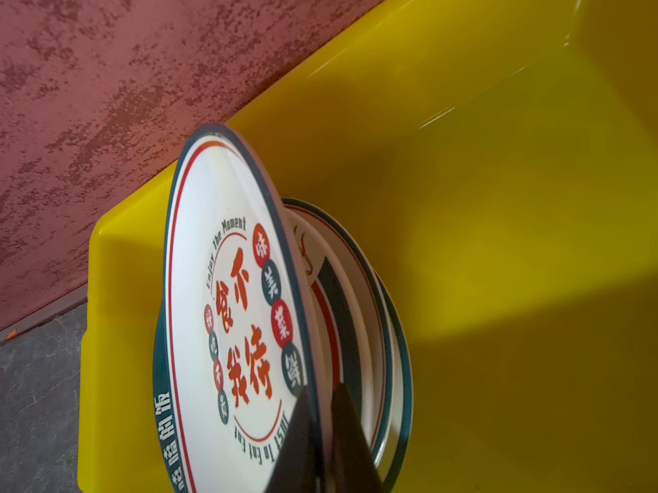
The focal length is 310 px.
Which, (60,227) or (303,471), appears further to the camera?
(60,227)

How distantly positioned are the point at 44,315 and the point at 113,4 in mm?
492

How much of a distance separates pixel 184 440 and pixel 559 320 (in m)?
0.224

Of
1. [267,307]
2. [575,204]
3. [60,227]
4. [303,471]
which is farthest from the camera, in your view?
[60,227]

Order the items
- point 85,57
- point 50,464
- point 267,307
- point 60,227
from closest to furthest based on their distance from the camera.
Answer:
point 267,307 → point 85,57 → point 60,227 → point 50,464

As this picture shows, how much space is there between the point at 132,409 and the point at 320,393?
7.89 inches

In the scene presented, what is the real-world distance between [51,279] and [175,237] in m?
0.346

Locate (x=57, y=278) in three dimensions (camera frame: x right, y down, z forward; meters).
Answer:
(-0.367, 0.040, 0.409)

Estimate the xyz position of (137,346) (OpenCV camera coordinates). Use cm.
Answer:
(-14.1, 6.8, 22.7)

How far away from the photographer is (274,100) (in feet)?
0.553

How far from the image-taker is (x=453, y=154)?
0.685 ft

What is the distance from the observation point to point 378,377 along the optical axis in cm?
12.4

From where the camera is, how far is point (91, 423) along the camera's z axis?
0.194m

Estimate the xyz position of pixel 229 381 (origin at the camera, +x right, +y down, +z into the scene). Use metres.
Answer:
(-0.054, 0.068, 0.170)

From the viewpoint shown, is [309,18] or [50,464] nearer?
[309,18]

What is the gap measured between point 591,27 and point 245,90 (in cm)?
19.9

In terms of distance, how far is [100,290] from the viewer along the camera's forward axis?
21.7cm

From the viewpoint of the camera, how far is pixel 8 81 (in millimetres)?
155

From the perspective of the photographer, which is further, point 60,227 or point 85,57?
point 60,227

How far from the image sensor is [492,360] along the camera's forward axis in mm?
183

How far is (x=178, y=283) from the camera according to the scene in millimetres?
203

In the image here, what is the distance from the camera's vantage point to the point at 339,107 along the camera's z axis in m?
0.184

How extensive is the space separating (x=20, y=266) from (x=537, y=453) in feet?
1.630
